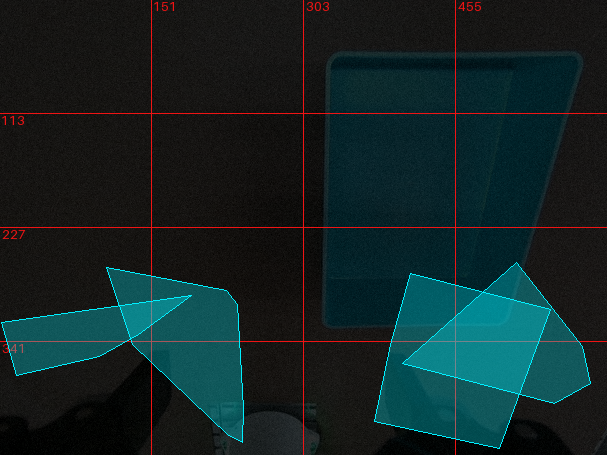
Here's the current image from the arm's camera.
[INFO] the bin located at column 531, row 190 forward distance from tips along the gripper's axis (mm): 253
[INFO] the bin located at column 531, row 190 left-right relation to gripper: right
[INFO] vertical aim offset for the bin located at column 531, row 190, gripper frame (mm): 75 up
